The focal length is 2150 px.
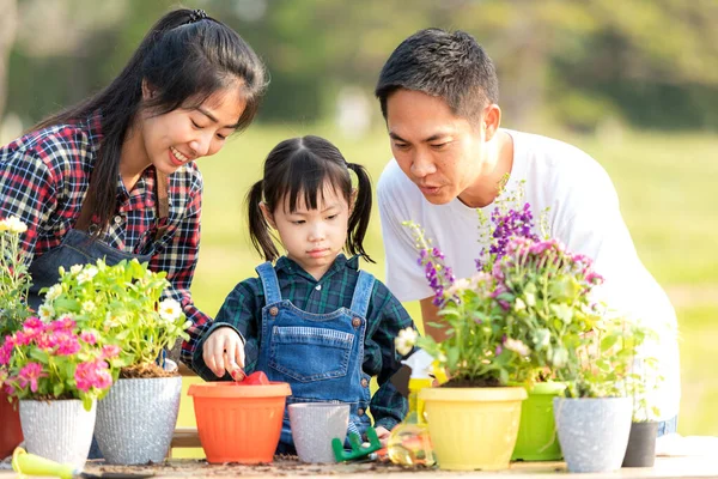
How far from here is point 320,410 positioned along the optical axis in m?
4.27

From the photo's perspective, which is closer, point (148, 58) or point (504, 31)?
point (148, 58)

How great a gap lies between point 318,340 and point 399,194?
3.94 ft

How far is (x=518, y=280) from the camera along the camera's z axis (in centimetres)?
391

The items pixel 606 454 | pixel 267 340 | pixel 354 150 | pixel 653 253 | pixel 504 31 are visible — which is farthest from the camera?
pixel 504 31

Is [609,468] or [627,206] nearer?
[609,468]

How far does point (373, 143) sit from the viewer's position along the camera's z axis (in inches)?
1415

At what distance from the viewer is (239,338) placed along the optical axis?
475 centimetres

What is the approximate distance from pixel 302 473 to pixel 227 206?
26.9 m

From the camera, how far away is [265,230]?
5.47 meters

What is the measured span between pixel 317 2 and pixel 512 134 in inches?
1622

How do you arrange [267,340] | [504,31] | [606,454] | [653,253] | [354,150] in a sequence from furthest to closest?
[504,31] > [354,150] > [653,253] > [267,340] > [606,454]

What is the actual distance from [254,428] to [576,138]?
35664 millimetres

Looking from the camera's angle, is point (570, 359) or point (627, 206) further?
point (627, 206)

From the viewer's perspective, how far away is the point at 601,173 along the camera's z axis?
5.83 meters

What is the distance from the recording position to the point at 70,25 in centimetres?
4581

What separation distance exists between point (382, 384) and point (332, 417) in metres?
0.93

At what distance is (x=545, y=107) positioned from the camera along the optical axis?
46156mm

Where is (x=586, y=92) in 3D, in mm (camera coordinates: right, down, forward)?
(5071, -3261, 47750)

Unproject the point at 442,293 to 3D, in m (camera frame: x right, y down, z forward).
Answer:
(0.16, 0.11, 4.21)

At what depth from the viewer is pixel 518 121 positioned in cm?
4306

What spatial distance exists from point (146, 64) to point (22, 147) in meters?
0.43

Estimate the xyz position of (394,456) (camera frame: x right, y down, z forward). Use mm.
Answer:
(68, 416, 4109)
